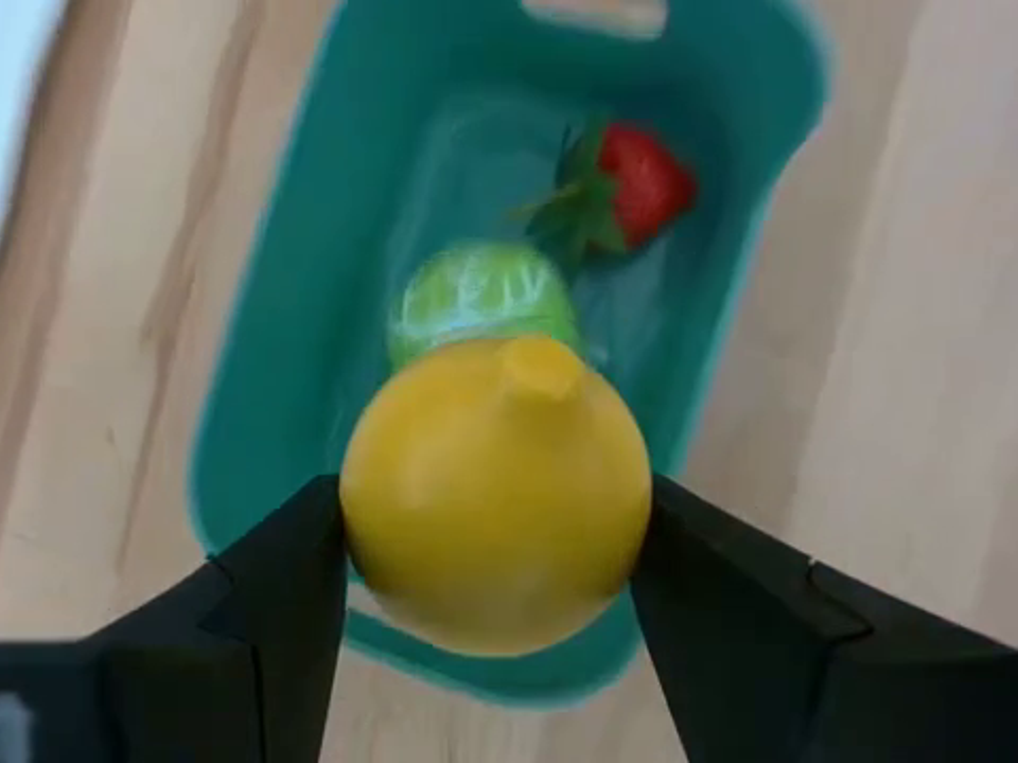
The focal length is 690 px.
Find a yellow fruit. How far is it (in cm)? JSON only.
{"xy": [497, 469], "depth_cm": 8.2}
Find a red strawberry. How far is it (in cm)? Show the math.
Location: (624, 187)
Edges: (549, 247), (660, 145)
Size in the image = sqrt((660 - 549)**2 + (247 - 145)**2) = 151 px
Physical size ~ 3.5 cm
Depth = focal length * physical size / size in the image = 690 * 3.5 / 151 = 16.0 cm
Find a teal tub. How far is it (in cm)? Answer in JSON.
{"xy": [454, 81], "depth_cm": 18.9}
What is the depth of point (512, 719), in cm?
19.2
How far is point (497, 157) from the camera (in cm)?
19.9
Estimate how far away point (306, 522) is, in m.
0.086
